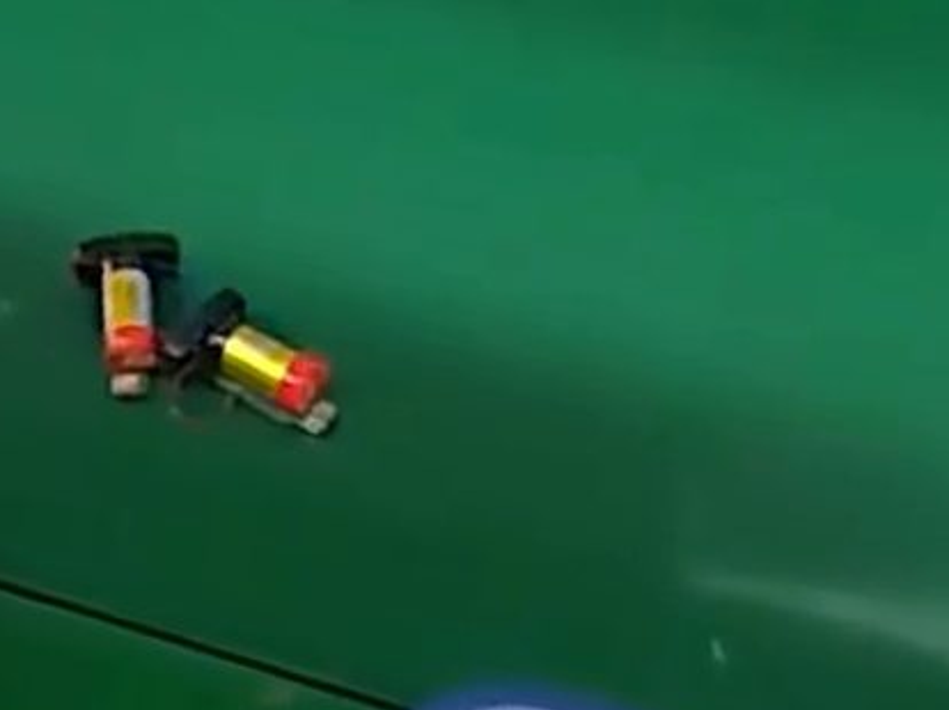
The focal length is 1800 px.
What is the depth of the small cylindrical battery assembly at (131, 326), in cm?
55.4
